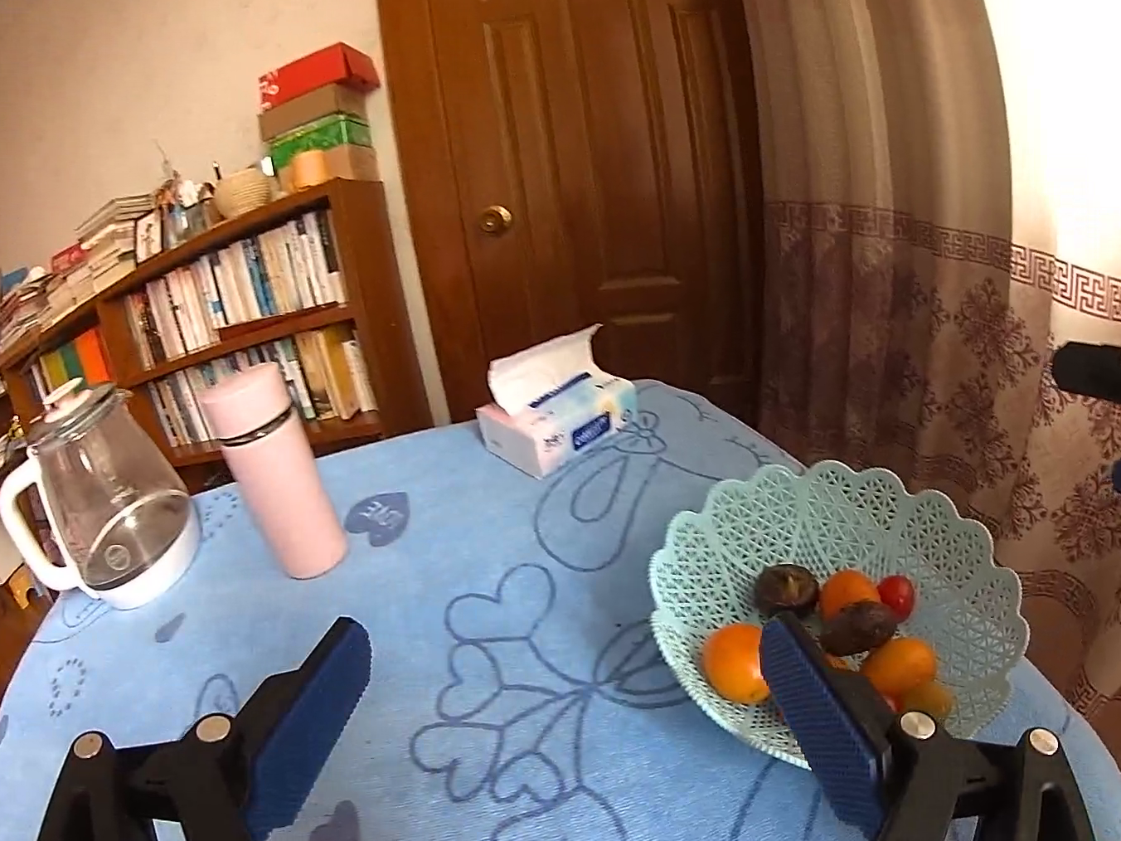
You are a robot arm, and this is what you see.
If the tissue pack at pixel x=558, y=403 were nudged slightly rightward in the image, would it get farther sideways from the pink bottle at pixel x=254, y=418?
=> yes
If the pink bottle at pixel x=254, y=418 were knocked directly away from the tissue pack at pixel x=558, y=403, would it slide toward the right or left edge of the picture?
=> left
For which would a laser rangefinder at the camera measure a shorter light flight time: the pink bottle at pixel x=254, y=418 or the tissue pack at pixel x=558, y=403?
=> the pink bottle
